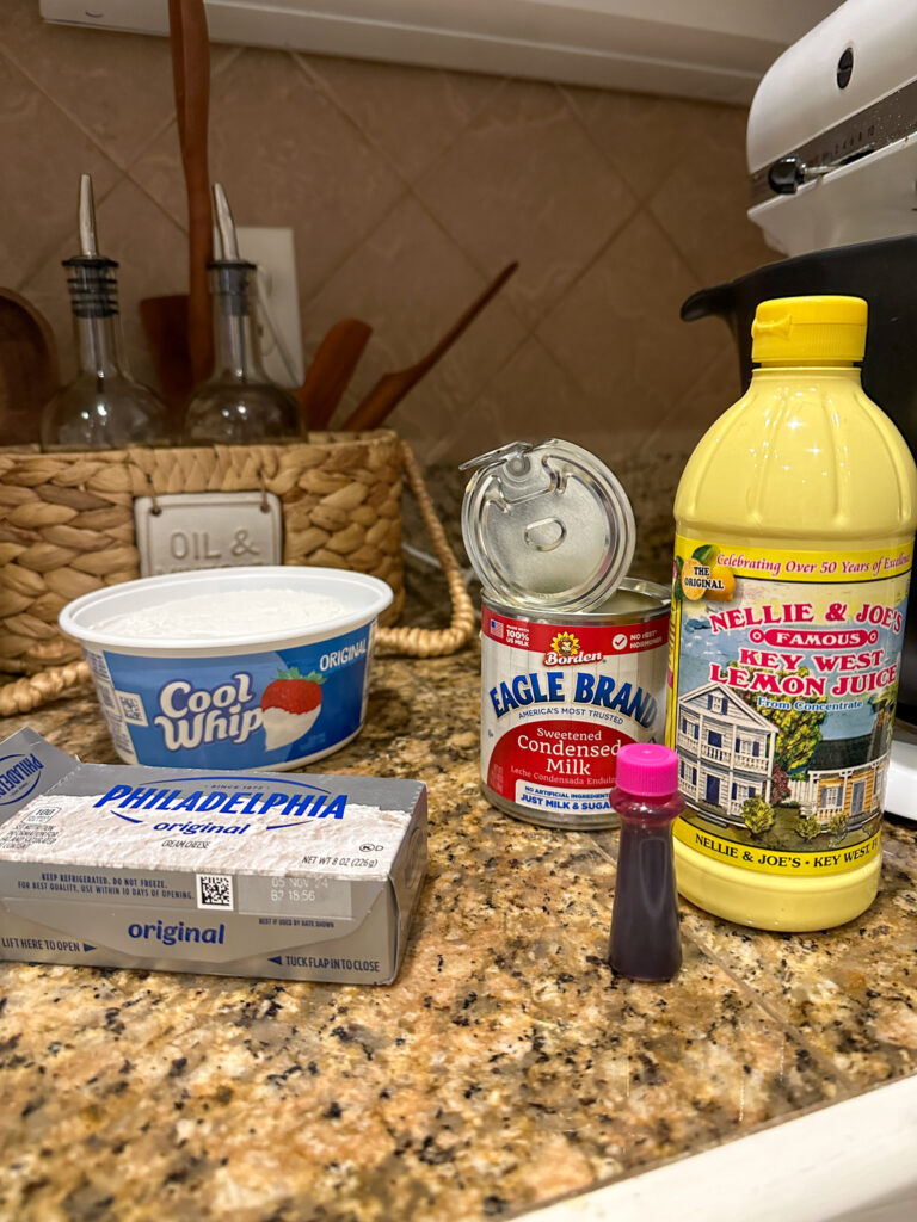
sensor-to-wooden spoon at (417, 371) distance ... 711 mm
relative depth the white outlet cover at (276, 297) wrt the spot at (867, 560) ... 362 mm
the blue and white packaging at (232, 671) vs the small bottle with pink cap at (645, 863) nearer ... the small bottle with pink cap
more distant: the spot at (594, 121) or the spot at (594, 950) ... the spot at (594, 121)
camera-to-eagle brand condensed milk can distance ... 450 mm
